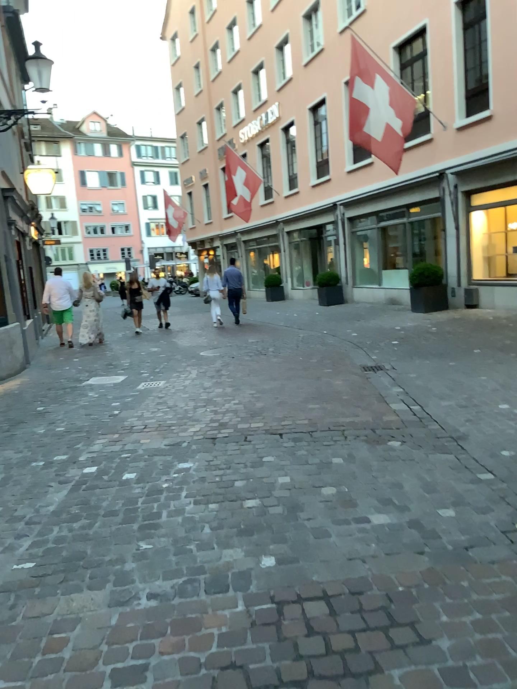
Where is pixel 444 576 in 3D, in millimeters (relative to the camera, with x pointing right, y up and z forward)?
(773, -988, 2369)

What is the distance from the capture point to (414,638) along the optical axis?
1987 millimetres

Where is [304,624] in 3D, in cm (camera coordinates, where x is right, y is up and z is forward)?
(17, -106, 211)

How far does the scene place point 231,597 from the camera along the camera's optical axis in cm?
232

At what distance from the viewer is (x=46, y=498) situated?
3.61 metres

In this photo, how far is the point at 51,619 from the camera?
229cm

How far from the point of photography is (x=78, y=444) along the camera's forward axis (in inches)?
186

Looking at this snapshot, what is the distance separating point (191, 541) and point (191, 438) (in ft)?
5.88

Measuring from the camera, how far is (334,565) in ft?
8.24

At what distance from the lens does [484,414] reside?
15.1 ft

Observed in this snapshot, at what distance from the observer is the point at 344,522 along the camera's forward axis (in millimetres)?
2922

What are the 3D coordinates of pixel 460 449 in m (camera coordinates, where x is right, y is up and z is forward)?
(1.37, -0.76, 3.87)

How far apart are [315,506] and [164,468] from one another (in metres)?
1.24

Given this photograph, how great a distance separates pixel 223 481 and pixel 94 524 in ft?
2.73

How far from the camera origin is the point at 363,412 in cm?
498

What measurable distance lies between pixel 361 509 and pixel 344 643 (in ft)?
3.68

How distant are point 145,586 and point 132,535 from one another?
1.71 ft
